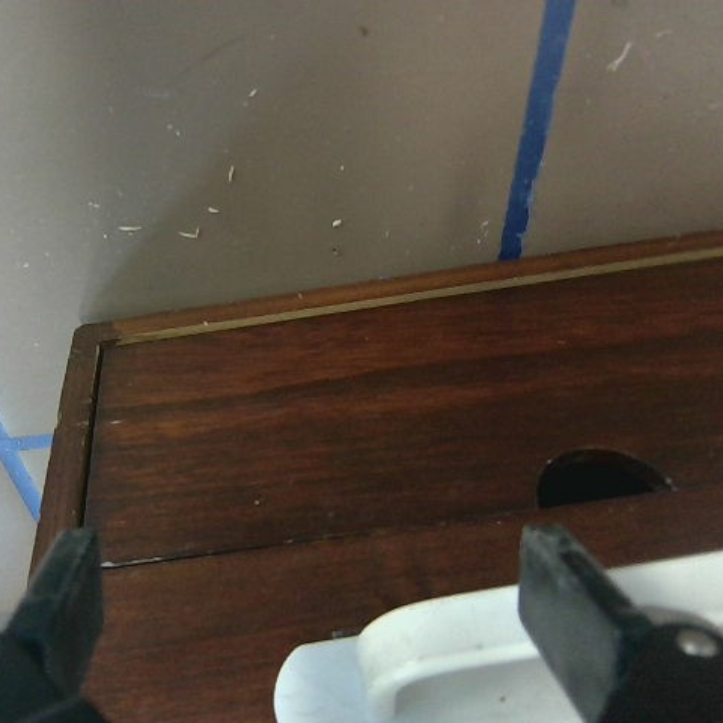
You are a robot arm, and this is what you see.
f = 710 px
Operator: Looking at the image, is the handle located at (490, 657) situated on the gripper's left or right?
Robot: right
